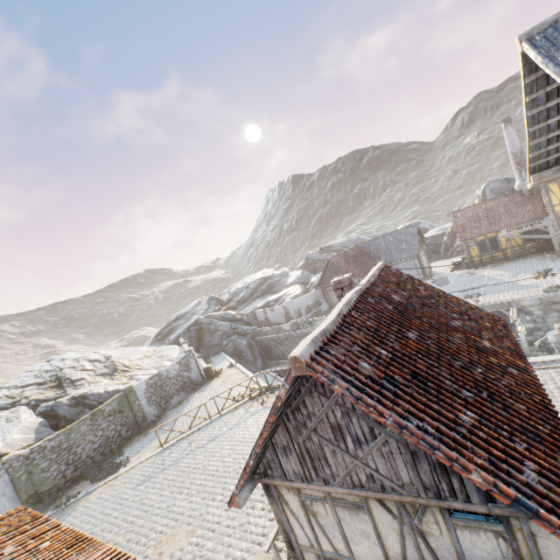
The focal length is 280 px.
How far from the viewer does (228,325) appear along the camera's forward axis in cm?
3447

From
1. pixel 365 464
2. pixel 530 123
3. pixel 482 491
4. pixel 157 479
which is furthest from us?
pixel 157 479

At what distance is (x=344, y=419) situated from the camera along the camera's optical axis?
193 inches

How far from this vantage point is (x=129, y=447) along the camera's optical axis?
58.1 ft

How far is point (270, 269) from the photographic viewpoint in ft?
167

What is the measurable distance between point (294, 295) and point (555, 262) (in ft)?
79.7

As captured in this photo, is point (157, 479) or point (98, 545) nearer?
point (98, 545)

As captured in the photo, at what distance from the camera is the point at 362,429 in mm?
4766

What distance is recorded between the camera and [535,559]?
4.14 m

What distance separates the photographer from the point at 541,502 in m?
3.32

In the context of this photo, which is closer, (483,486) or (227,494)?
(483,486)

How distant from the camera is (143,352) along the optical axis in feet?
113

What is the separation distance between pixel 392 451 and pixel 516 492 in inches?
62.9

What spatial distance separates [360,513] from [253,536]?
4.98 metres

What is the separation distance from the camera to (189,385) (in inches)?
929

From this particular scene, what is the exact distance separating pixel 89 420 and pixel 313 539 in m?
17.0

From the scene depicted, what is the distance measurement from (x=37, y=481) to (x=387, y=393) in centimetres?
2002

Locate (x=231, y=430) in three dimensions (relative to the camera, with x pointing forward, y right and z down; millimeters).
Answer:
(15016, -2604, 8094)

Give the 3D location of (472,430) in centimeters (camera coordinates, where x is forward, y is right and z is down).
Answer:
(404, 277, 216)

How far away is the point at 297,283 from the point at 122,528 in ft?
116

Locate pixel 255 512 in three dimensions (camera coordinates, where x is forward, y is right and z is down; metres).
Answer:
(9.34, -0.80, 7.75)

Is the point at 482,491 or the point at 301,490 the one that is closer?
the point at 482,491

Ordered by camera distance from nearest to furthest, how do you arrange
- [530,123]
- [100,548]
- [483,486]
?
[483,486], [100,548], [530,123]
